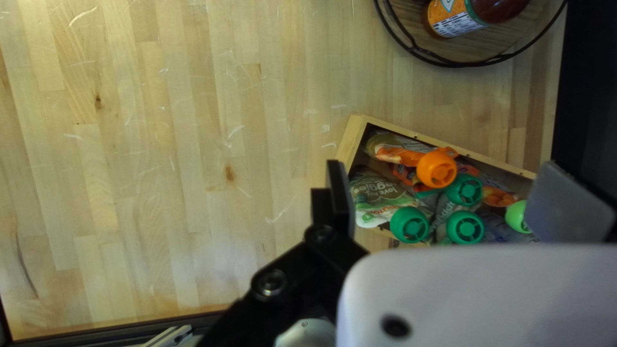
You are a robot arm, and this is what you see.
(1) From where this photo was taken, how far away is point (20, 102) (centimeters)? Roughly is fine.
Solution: 39
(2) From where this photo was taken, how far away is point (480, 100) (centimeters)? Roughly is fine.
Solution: 46
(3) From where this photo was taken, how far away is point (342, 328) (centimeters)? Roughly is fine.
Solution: 8
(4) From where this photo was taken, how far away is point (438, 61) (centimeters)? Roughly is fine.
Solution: 43
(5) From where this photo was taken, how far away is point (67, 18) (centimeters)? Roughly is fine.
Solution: 37
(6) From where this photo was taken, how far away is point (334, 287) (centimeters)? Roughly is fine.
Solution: 11
